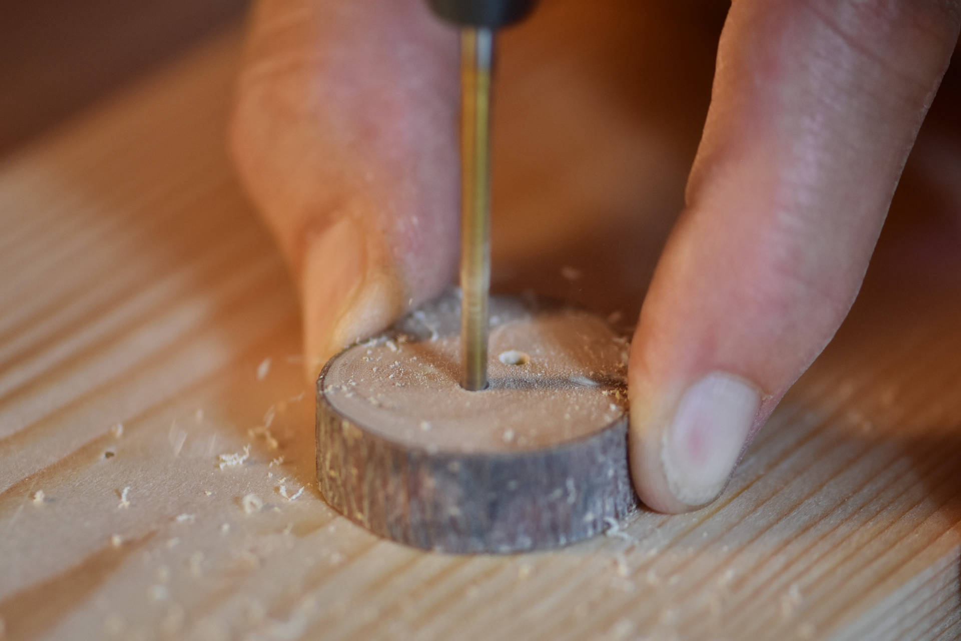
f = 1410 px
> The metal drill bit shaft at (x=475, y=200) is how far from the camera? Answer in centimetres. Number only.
13.0
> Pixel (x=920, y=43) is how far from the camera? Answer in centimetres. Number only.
13.7
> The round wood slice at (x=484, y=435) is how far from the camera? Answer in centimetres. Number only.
12.9
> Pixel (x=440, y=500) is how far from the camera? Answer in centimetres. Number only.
12.8
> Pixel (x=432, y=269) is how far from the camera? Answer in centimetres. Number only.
16.1
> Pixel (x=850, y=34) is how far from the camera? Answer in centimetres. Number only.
13.5
